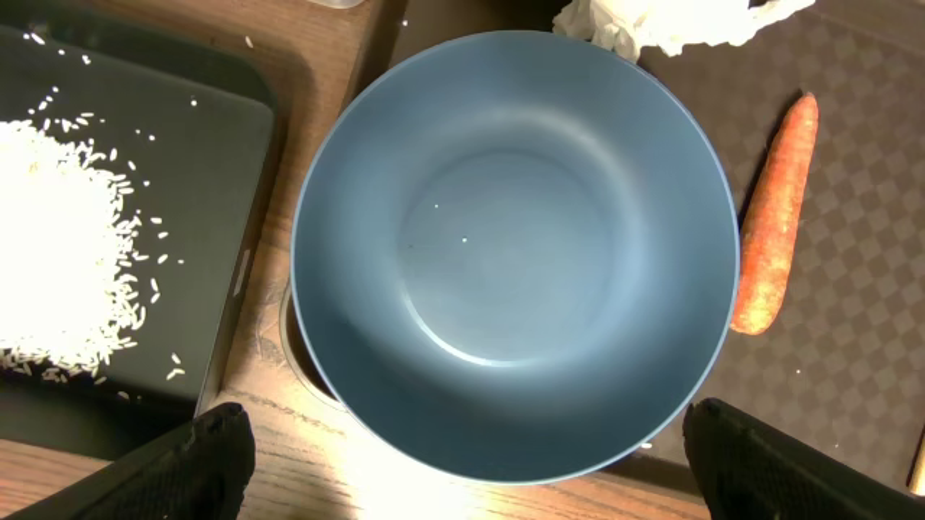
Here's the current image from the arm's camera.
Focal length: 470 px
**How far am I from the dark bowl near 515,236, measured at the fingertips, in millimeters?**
Distance from the claw tips to the dark bowl near 515,236 is estimated at 166 millimeters.

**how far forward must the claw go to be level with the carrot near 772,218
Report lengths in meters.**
The forward offset of the carrot near 772,218 from the gripper's fingertips along the gripper's pointing direction is 0.159 meters.

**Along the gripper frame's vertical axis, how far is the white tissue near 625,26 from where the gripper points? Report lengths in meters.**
The TCP, moving up or down in the tool frame to center on the white tissue near 625,26, needs to go 0.075 meters up.

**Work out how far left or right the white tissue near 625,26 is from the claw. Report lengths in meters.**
Laterally, the white tissue near 625,26 lies away from the gripper tips by 0.080 meters to the right.

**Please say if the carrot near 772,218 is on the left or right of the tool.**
Aligning the TCP with the carrot near 772,218 requires a shift to the right.

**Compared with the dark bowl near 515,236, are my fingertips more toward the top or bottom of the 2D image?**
The fingertips are nearer the bottom of the 2D image than the dark bowl near 515,236.

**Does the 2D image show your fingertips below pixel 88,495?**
No.

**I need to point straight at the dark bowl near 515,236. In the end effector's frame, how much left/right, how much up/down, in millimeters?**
In the gripper's frame, pointing the fingers straight at the dark bowl near 515,236 calls for a shift of 27 millimeters to the right and 27 millimeters down.

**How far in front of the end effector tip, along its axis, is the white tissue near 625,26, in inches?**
To be level with the white tissue near 625,26, the gripper must still advance 7.6 inches.

